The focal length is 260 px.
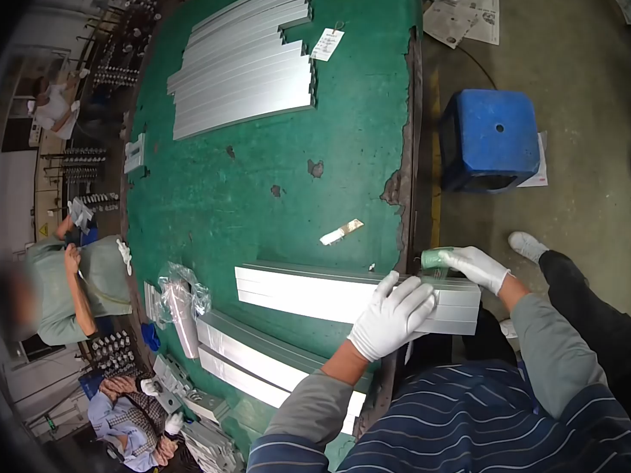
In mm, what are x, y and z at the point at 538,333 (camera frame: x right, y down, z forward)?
(323, 150, 265)

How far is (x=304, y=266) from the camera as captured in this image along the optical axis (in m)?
0.572

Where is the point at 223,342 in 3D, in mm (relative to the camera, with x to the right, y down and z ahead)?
(-244, 264, 606)

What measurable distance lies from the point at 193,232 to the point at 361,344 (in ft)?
1.824

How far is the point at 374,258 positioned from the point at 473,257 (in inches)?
7.56

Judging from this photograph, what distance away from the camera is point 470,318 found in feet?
1.187

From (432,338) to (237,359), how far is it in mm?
625

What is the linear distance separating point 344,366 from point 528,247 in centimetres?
95.9

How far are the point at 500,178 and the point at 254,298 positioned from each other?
3.737 ft

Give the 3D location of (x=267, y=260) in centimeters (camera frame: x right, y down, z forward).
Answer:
(-11.4, 5.6, 61.0)

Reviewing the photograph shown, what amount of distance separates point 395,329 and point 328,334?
0.761 ft

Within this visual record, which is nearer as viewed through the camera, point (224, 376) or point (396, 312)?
point (396, 312)

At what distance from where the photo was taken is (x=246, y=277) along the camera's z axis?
0.553 metres

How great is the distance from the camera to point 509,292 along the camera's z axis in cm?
34.1

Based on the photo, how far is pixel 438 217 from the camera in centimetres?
106.9

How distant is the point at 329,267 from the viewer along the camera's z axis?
1.806 ft

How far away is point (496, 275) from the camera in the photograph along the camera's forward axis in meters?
0.363

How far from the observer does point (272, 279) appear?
21.10 inches

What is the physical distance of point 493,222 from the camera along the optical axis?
958mm
